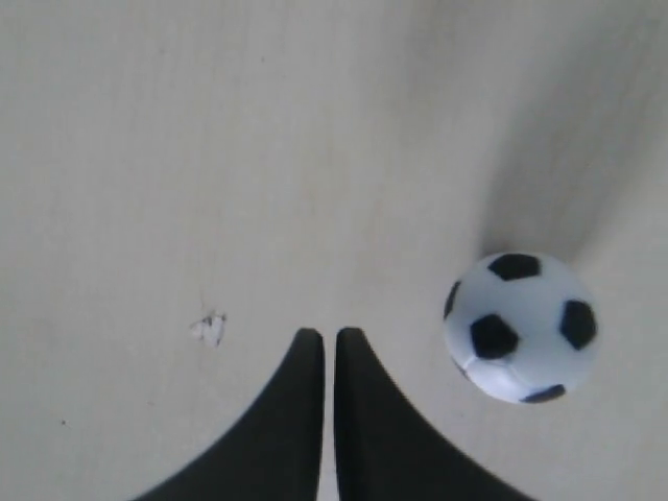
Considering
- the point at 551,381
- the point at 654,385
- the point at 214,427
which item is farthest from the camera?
the point at 214,427

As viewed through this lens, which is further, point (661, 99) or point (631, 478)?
point (631, 478)

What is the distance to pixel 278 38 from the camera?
12.9 cm

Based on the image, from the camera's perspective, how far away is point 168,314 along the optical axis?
0.160 m

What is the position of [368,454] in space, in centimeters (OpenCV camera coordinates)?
(0.5, 3.0, 6.9)

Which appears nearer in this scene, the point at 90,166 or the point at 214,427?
the point at 90,166

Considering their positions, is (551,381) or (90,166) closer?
(551,381)

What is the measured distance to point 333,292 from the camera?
0.148 m

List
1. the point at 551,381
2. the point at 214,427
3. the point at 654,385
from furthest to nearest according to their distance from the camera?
the point at 214,427, the point at 654,385, the point at 551,381

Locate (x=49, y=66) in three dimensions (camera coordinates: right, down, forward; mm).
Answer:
(-77, -44, 142)

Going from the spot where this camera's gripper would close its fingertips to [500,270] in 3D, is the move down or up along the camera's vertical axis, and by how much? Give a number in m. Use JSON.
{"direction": "up", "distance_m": 0.022}

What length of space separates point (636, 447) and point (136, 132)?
0.166 m

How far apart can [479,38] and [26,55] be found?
0.393ft

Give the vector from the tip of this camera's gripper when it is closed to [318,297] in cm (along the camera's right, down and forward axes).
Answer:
(-0.3, -1.2, 2.9)

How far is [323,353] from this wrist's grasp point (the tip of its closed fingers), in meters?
0.017

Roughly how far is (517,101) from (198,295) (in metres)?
0.104

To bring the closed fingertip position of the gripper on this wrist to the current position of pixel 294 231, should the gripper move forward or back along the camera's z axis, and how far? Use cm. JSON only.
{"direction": "forward", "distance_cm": 2.4}

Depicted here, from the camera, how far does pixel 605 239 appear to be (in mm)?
131

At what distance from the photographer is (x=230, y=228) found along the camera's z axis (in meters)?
0.147

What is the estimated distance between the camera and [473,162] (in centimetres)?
13.1

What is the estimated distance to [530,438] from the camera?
152 mm

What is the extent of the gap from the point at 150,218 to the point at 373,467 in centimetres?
10.8

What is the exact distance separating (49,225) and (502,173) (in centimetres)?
13.2

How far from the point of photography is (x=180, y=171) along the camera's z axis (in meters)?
0.145

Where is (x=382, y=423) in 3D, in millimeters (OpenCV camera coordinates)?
(8, 30, 78)

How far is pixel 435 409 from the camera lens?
0.506 feet

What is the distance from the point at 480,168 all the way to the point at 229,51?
0.232 feet
